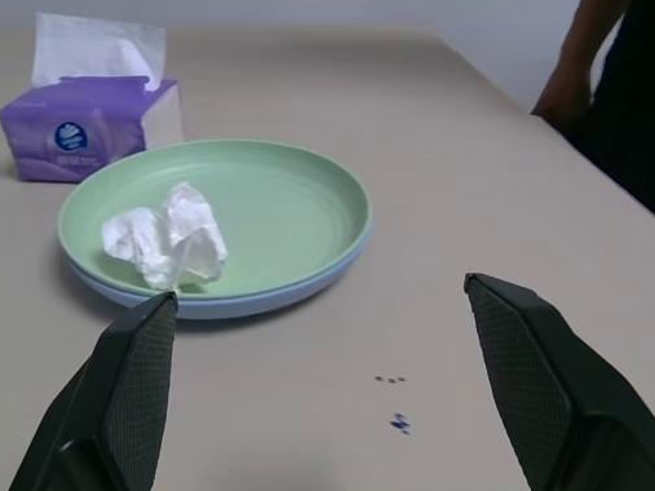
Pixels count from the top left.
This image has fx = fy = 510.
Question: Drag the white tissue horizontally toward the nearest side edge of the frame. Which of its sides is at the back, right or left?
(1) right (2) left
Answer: (1)

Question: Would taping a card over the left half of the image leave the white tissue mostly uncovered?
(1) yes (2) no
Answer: (2)

